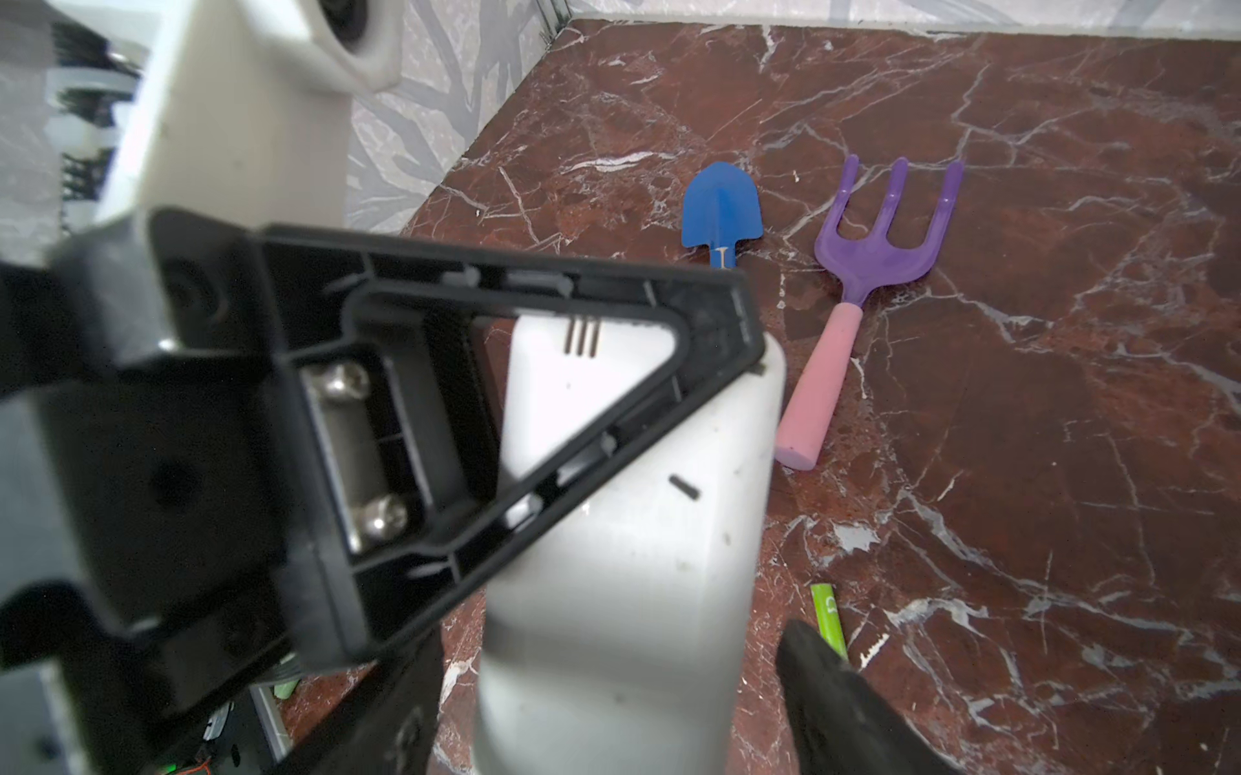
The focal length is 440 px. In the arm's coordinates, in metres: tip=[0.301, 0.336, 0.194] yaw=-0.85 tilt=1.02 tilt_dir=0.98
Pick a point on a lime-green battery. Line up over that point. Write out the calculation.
Lime-green battery: pixel (821, 590)
Spot straight below the gripper: (725, 641)
Gap right in the picture ≈ 0.053 m
Gap up in the picture ≈ 0.021 m
Picture right, in the arm's axes = (cos(yaw), sin(yaw)) = (cos(-0.85), sin(-0.85)) = (0.660, -0.751)
Picture up, in the arm's axes = (-sin(yaw), cos(yaw)) = (0.751, 0.660)
Move = gap right · picture right + gap up · picture up = 0.053 · (0.660, -0.751) + 0.021 · (0.751, 0.660) = (0.051, -0.026) m
Target = tip + move = (0.301, 0.336) + (0.051, -0.026) = (0.352, 0.310) m
Distance to move = √(0.051² + (-0.026)²) = 0.057 m
Lined up already (within 0.02 m)? 0.057 ≥ 0.02, so no
